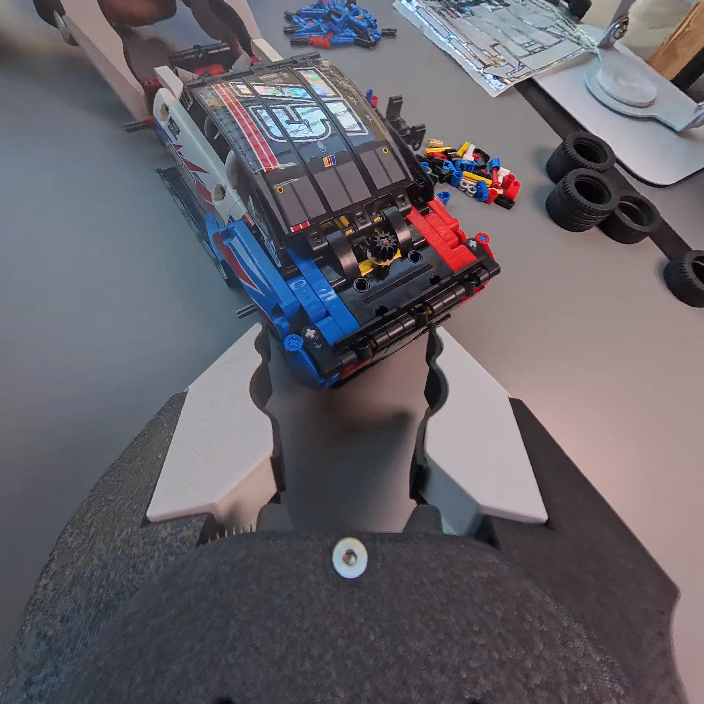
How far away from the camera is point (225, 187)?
0.138 meters

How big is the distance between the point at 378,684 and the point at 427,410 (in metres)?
0.129

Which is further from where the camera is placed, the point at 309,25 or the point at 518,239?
the point at 309,25

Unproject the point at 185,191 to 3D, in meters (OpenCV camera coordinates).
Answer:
(-0.104, -0.101, 0.185)

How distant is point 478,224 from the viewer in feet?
0.726

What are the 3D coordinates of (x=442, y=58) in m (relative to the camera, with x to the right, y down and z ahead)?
(0.090, -0.291, 0.293)

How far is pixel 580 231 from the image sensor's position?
0.232 meters

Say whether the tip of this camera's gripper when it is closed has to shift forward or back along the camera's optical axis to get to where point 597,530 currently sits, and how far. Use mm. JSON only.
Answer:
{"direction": "back", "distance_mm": 95}

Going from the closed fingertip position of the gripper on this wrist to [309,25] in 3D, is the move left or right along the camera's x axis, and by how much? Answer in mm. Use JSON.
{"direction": "left", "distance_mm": 40}

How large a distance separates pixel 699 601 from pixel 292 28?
1.629ft

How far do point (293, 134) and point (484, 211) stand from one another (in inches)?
6.34

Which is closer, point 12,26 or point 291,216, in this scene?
point 291,216

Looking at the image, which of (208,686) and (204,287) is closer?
(208,686)

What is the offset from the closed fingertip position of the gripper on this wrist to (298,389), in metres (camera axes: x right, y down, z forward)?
(-0.029, 0.035, 0.008)

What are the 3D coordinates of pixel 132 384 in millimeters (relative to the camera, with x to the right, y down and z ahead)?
(-112, 16, 151)

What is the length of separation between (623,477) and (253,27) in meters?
0.372

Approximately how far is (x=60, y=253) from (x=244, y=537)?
0.210 meters

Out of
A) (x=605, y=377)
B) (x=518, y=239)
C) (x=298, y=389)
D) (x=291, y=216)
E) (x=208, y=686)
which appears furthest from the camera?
(x=518, y=239)

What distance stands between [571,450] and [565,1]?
1.808 ft

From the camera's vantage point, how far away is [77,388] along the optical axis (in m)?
0.147

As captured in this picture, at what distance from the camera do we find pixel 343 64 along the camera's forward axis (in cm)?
26.9

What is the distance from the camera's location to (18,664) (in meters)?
0.099

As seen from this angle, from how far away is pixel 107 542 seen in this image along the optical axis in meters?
0.055

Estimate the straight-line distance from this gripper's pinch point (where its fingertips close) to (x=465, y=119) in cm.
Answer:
24.4

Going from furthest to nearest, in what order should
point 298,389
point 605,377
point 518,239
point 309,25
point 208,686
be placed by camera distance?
point 309,25 > point 518,239 > point 605,377 > point 298,389 > point 208,686

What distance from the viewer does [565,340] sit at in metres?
0.195

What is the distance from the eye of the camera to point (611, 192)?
219 millimetres
